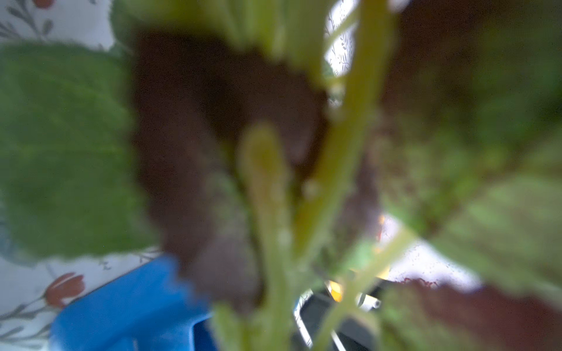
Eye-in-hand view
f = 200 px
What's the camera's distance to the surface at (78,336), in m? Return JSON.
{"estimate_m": 0.073}
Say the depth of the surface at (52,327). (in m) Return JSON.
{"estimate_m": 0.067}
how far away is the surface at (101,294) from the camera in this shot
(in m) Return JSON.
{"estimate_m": 0.077}
